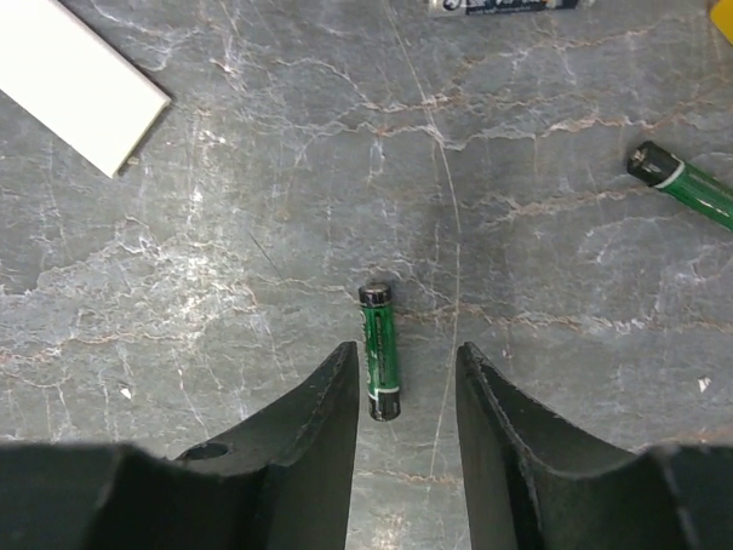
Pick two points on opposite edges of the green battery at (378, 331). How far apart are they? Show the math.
Real span ≈ 4.5 cm
Endpoints: (374, 282), (387, 421)
Span in the image = √((387 − 374)² + (421 − 282)²) = 140 px
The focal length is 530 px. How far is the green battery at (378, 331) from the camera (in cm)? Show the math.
Distance from the camera = focal length × real span / span in the image = 530 × 4.5 / 140 = 17.0 cm
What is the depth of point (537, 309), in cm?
16.3
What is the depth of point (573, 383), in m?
0.17
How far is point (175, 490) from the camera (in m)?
0.04
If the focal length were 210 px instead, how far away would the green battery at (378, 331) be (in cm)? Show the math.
Distance from the camera = focal length × real span / span in the image = 210 × 4.5 / 140 = 6.8 cm
